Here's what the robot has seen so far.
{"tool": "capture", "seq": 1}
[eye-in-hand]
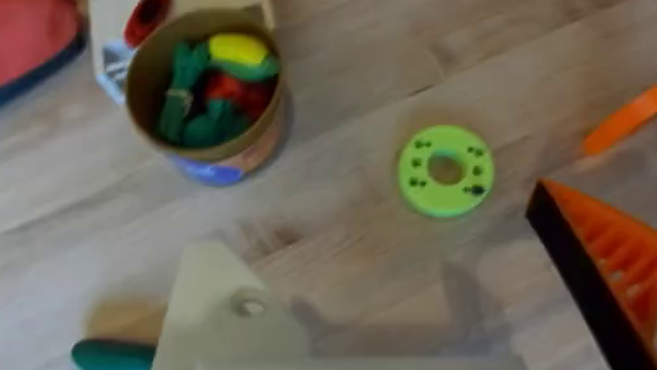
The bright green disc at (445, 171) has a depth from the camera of 48.7 cm.
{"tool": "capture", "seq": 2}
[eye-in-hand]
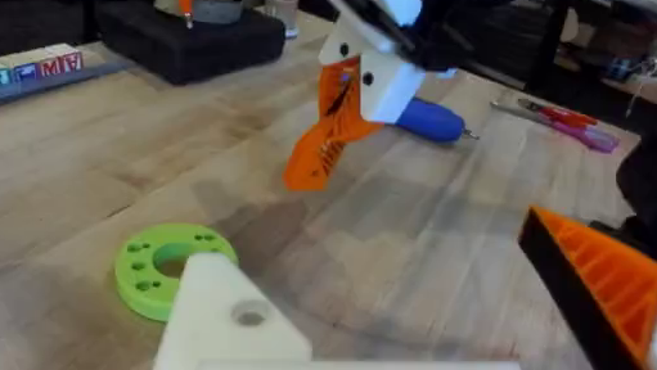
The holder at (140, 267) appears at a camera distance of 33.7 cm.
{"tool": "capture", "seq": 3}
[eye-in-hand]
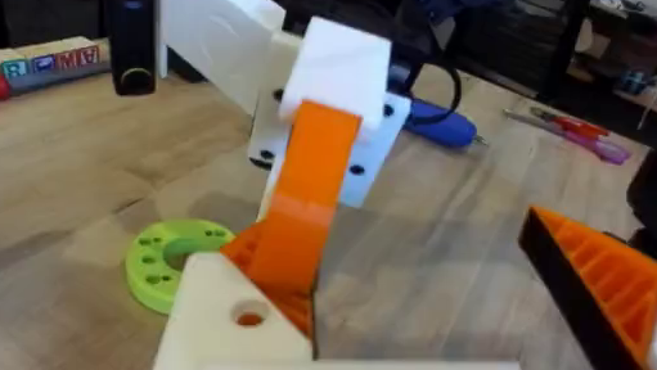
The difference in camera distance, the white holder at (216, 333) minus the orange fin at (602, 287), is -2.4 cm.
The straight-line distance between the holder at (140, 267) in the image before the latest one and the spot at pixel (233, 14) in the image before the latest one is 46.6 cm.
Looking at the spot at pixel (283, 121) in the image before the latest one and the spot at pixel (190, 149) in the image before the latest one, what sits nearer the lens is the spot at pixel (190, 149) in the image before the latest one.
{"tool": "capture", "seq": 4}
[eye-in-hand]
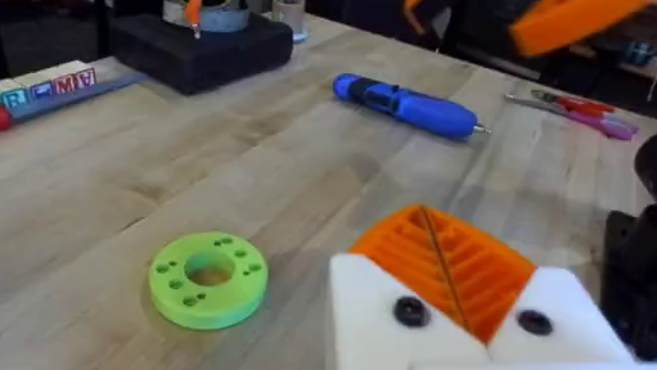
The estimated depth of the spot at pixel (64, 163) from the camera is 46.2 cm.
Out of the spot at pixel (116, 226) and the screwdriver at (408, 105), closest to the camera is the spot at pixel (116, 226).
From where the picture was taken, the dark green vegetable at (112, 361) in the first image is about 40.0 cm away.
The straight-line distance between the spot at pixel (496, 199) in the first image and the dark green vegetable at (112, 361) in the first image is 39.3 cm.
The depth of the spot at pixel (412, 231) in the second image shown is 46.9 cm.
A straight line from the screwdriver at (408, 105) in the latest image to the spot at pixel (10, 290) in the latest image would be 49.0 cm long.
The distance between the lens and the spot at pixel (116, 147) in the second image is 47.8 cm.
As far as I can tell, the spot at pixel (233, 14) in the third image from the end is 68.4 cm from the camera.
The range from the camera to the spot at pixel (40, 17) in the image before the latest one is 262.4 cm.
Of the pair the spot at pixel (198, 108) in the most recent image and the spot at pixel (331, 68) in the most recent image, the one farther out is the spot at pixel (331, 68) in the most recent image.
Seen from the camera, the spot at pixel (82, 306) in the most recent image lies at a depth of 32.8 cm.
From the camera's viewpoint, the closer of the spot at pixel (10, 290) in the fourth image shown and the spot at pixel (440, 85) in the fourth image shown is the spot at pixel (10, 290) in the fourth image shown.
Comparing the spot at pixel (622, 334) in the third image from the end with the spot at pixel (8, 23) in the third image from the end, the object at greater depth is the spot at pixel (8, 23) in the third image from the end.
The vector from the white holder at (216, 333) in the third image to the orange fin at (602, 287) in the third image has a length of 10.0 cm.
